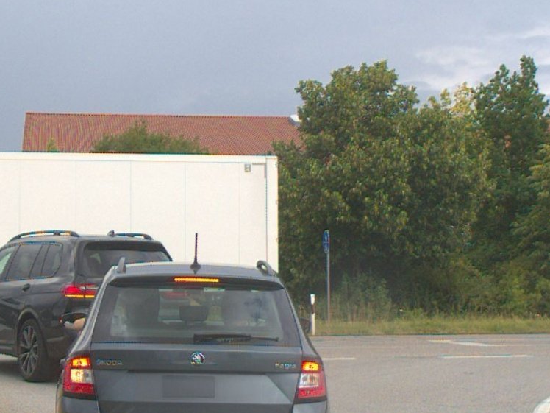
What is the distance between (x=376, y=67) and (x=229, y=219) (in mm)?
15947

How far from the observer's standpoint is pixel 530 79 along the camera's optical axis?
4901cm

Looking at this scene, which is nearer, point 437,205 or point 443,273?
point 437,205

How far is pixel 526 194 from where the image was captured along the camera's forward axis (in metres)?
47.1

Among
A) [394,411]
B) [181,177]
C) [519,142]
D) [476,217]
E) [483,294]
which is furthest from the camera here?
[519,142]

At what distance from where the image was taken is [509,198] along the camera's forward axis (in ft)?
159

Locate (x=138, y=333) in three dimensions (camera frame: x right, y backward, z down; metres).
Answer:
(-0.75, -6.50, 0.67)

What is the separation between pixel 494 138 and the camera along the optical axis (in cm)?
4807

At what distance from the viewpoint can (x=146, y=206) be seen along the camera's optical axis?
2604 centimetres

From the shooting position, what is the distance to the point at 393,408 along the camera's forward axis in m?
12.4

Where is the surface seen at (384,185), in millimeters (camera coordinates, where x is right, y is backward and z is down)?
(3461, -37925, -633)

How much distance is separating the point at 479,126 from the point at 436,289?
6.77 m

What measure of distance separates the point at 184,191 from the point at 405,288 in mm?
18136

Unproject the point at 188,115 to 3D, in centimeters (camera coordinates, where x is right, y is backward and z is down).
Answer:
(-496, -6795, -494)

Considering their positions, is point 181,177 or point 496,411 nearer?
point 496,411

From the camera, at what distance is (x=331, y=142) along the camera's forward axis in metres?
39.1

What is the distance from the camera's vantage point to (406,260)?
43.4 m

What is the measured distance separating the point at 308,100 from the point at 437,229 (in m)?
6.04

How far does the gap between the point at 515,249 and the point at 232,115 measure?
92.7ft

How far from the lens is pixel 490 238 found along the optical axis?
47.6 metres

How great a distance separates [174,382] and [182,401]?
4.3 inches

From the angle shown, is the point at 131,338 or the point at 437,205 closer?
the point at 131,338

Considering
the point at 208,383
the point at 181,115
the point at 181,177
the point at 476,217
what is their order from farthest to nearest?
the point at 181,115, the point at 476,217, the point at 181,177, the point at 208,383
